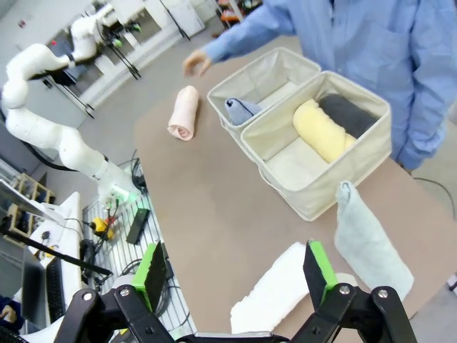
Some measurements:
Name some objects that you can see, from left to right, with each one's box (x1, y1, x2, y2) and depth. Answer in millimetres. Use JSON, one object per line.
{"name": "wooden rack", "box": [4, 174, 55, 247], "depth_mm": 2451}
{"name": "pink rolled towel", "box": [168, 86, 199, 141], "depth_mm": 842}
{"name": "beige fabric storage bin", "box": [207, 48, 321, 150], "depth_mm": 776}
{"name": "light blue towel", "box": [225, 98, 261, 126], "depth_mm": 595}
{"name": "white rolled towel", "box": [231, 242, 309, 334], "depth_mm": 428}
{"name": "beige fabric storage bin", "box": [241, 71, 391, 221], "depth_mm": 441}
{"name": "yellow rolled towel", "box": [293, 99, 356, 163], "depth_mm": 546}
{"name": "dark gray rolled towel", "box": [318, 94, 377, 139], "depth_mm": 528}
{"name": "light blue towel", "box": [335, 182, 414, 300], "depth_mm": 364}

